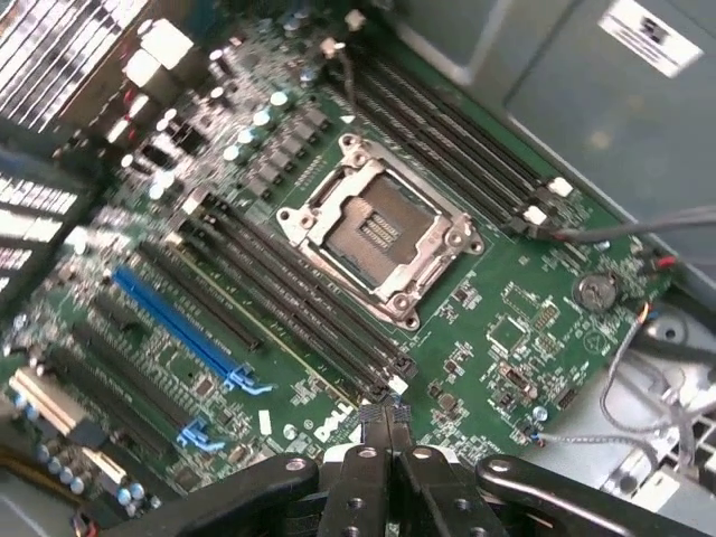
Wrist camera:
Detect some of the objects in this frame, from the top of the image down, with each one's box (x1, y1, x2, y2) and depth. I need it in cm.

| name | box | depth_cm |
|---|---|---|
| gray metal computer case | [390, 0, 716, 258] | 18.4 |
| green motherboard | [6, 20, 668, 492] | 25.7 |
| black memory slot | [368, 44, 541, 188] | 24.4 |
| black memory slot | [362, 68, 529, 211] | 24.8 |
| black memory slot | [330, 77, 510, 225] | 25.3 |
| silver CPU socket | [276, 134, 484, 330] | 25.0 |
| black memory slot | [208, 197, 417, 379] | 24.9 |
| black cable | [548, 213, 716, 243] | 16.0 |
| black memory slot | [182, 220, 389, 402] | 25.0 |
| black memory slot | [138, 242, 261, 350] | 25.2 |
| blue expansion slot | [113, 266, 274, 395] | 24.1 |
| black memory slot | [92, 293, 141, 331] | 25.1 |
| black memory slot | [72, 322, 191, 430] | 25.1 |
| black memory slot | [49, 348, 172, 455] | 25.2 |
| black cable | [535, 432, 659, 472] | 25.2 |
| black memory slot | [102, 443, 181, 502] | 24.6 |

